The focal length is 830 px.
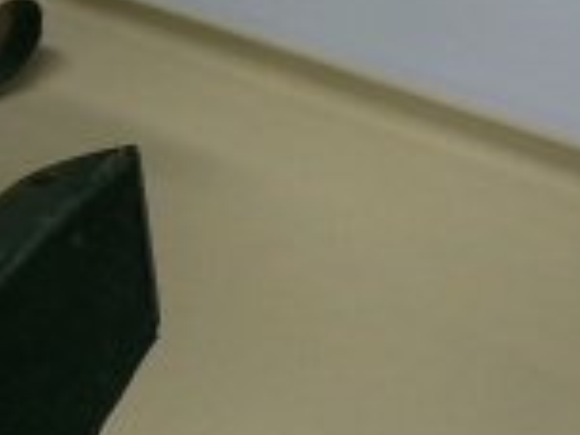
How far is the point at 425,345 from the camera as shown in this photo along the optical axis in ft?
0.753

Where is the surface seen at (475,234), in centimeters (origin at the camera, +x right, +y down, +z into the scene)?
(5.7, 0.5, 25.0)

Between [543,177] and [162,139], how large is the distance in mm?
137

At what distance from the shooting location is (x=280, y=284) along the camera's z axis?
0.255 metres

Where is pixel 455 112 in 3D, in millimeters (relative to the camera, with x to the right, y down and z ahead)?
(56, -35, 273)

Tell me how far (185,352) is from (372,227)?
65 mm

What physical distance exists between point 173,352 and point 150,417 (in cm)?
1.9

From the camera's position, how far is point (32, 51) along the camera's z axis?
354 mm

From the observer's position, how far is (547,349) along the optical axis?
0.219 metres

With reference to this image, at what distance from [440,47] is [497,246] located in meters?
0.102

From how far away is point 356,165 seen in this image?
0.280 meters

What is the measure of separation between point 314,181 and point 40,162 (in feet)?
0.336

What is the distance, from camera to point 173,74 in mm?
335

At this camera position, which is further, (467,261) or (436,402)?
(467,261)

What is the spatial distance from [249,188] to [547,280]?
0.104 m

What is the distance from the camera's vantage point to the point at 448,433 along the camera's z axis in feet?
0.696

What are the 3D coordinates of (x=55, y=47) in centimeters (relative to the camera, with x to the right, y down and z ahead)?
(-9.5, -7.1, 36.4)

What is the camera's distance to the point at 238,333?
0.248m

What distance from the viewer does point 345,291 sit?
9.77 inches
